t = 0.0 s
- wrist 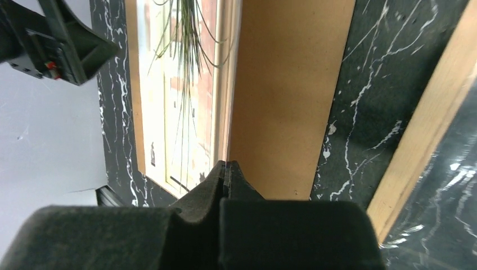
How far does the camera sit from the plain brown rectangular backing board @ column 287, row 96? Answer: 218 millimetres
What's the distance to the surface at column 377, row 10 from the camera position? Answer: 161 millimetres
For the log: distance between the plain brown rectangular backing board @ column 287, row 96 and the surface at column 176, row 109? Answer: 157 millimetres
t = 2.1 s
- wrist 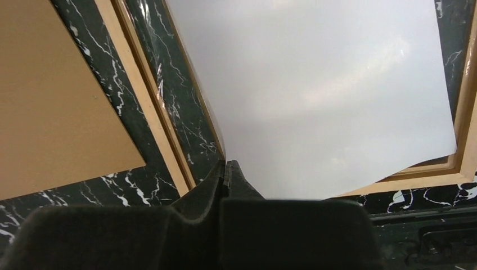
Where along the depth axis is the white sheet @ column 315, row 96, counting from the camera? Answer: 250 millimetres
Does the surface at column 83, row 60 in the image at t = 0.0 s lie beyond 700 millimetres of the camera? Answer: Nope
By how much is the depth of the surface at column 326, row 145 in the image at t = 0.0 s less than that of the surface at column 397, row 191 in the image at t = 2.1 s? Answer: 94 millimetres
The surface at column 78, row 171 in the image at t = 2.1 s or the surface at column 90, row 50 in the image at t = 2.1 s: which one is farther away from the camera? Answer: The surface at column 78, row 171 in the image at t = 2.1 s
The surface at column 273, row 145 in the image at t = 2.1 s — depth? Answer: 281 millimetres
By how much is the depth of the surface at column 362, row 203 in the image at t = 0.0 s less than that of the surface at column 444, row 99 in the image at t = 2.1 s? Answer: 40 millimetres
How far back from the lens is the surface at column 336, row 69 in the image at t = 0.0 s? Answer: 187 millimetres
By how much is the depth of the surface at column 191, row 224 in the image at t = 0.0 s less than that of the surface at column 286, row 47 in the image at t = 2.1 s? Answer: 190 millimetres
